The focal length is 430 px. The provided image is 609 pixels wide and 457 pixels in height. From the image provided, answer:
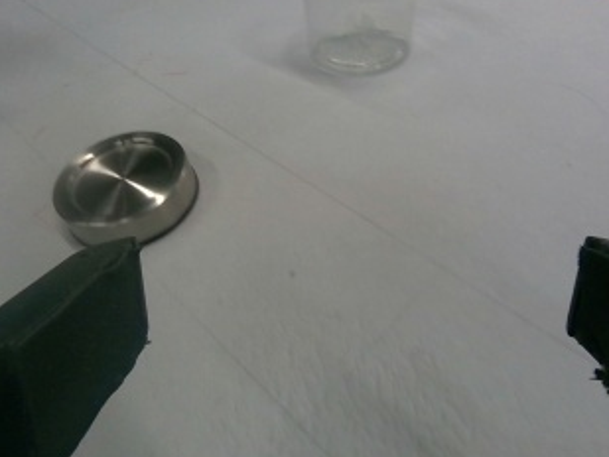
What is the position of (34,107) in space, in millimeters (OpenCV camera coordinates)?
(-197, -89, 317)

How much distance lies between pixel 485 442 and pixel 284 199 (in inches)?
5.69

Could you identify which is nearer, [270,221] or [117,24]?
[270,221]

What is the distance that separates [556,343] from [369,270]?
0.08 meters

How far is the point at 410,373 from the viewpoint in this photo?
6.57 inches

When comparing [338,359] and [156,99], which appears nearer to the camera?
[338,359]

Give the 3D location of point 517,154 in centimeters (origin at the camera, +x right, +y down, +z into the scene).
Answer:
(11.9, -4.1, 23.5)

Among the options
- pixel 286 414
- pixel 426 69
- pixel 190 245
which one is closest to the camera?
pixel 286 414

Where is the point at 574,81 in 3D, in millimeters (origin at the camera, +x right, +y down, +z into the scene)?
(176, -96, 271)

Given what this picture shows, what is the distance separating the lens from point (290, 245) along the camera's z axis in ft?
0.70

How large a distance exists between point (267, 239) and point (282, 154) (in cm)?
6.3

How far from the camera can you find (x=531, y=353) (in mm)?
166

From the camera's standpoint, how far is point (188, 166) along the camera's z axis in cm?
23.5

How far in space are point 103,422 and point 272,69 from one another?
0.820 feet

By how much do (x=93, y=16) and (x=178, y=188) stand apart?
11.26 inches

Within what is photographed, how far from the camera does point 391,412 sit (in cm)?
15.9

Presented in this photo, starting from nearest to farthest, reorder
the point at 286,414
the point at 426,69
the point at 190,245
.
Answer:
the point at 286,414 → the point at 190,245 → the point at 426,69

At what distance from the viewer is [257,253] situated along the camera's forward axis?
0.696ft

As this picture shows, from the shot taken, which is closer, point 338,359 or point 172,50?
point 338,359

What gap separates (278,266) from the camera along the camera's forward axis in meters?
0.20

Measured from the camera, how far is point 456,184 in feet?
0.74

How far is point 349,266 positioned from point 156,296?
0.300 ft

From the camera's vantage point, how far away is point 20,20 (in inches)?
16.18
